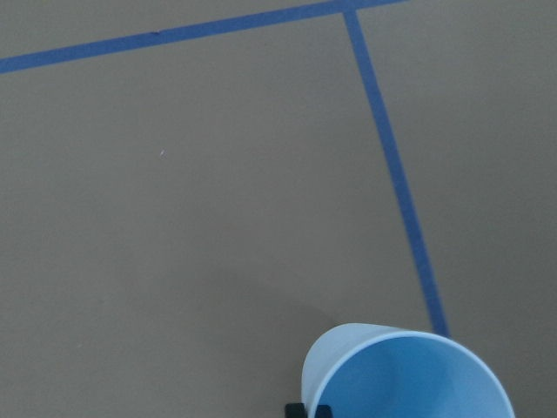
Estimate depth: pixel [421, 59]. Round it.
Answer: About 29 cm.
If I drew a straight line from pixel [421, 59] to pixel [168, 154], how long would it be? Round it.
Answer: About 19 cm.
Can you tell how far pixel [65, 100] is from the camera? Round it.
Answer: About 26 cm.
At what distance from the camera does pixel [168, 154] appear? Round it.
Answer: About 26 cm.
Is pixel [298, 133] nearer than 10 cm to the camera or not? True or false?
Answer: False.
